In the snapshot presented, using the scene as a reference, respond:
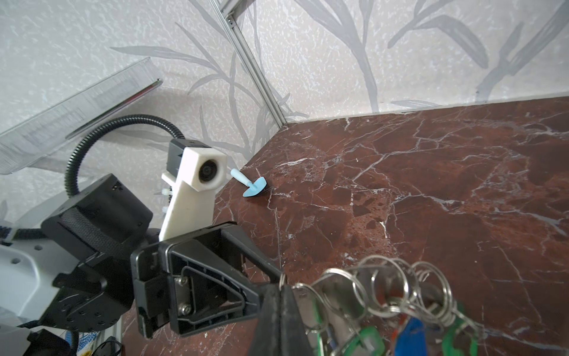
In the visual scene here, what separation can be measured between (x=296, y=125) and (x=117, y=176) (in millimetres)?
568

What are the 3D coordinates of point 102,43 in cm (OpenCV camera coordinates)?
(-44.4, -32.6, 51.0)

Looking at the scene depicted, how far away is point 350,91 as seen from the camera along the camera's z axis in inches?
21.91

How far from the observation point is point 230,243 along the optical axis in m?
0.186

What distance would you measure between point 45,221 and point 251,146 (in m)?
0.659

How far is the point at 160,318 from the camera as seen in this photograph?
6.20 inches

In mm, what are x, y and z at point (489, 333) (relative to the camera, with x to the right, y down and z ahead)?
(184, 124, 173)

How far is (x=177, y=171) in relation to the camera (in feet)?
0.547

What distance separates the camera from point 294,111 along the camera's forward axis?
77.1 cm

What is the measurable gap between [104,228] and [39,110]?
524 mm

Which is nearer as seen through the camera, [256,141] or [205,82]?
[205,82]

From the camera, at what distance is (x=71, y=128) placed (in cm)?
42.1

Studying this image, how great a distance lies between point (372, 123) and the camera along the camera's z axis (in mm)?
482

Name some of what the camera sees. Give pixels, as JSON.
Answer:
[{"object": "thin metal hoop", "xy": [400, 286]}]

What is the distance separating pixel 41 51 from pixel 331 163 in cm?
69.9

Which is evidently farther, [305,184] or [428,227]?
[305,184]

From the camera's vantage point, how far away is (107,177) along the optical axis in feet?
0.639

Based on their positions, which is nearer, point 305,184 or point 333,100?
point 305,184
